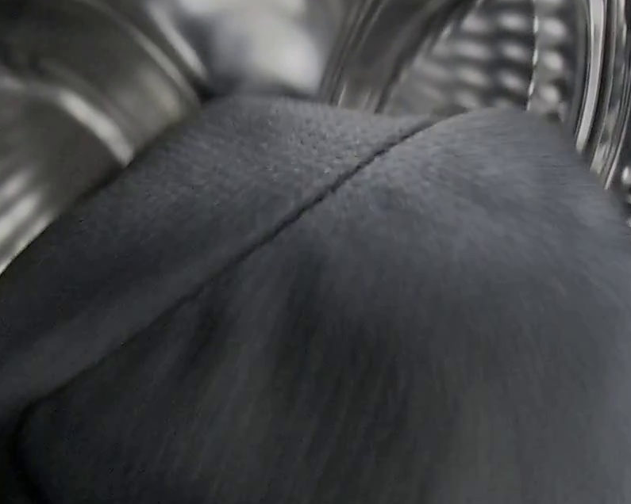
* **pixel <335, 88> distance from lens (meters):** 0.170
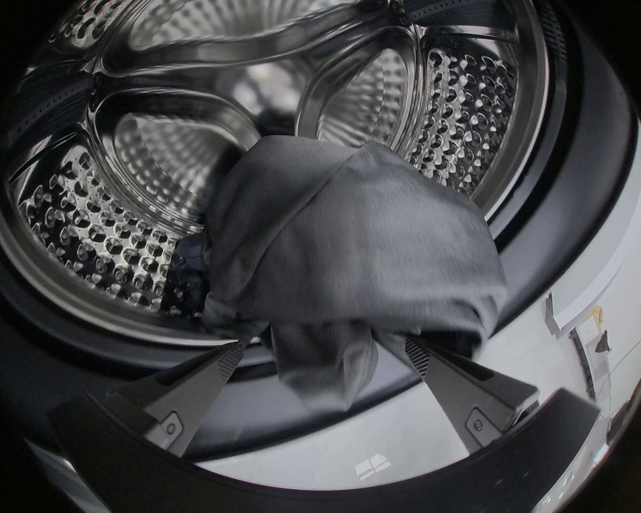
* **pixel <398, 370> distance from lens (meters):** 0.112
